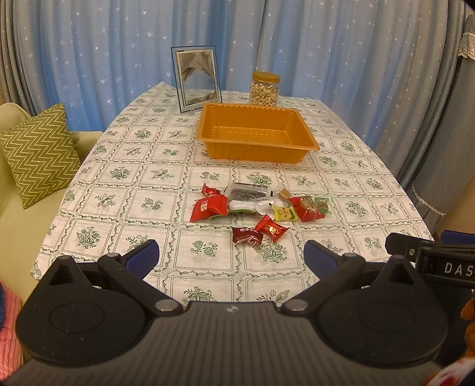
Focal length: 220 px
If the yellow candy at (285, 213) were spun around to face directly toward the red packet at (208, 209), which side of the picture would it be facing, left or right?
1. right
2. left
2.
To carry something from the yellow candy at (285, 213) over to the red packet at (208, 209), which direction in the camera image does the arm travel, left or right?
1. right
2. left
2.
